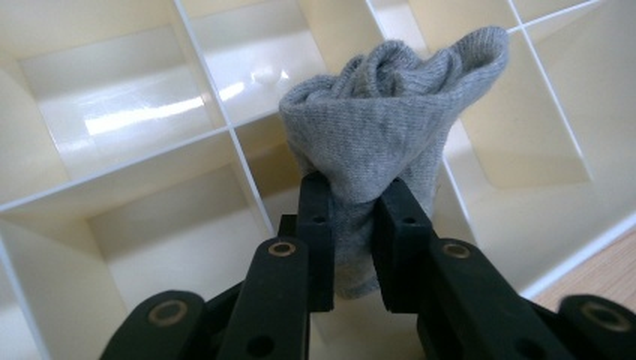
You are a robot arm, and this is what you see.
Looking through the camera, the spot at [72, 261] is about 9.5 cm away.
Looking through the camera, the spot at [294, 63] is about 14.3 cm away.
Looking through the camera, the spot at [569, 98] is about 16.4 cm away.
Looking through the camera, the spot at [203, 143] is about 8.8 cm away.
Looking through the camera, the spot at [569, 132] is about 11.9 cm away.
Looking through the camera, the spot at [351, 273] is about 9.5 cm away.
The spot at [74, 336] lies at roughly 8.1 cm from the camera.
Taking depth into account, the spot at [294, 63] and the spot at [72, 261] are 10.9 cm apart.
